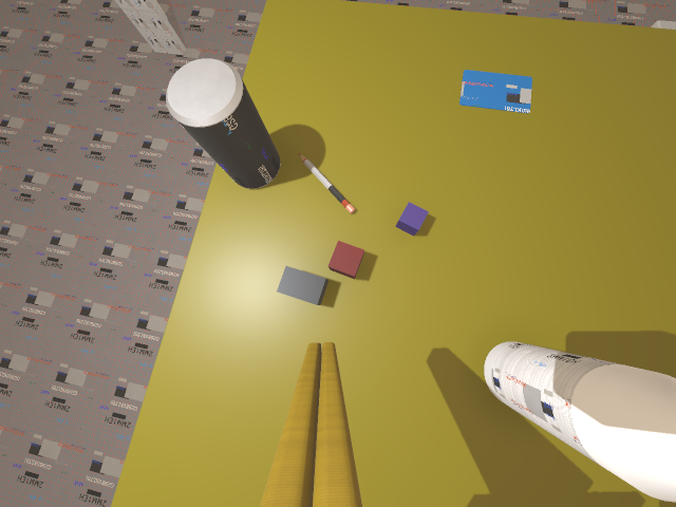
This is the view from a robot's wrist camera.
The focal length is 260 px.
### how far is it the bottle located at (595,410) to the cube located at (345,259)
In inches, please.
~8.0in.

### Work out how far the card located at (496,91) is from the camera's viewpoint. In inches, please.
~13.1in.

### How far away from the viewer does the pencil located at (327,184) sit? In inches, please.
~12.4in.

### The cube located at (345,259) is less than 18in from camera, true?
Yes.

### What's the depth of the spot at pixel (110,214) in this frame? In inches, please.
~52.5in.

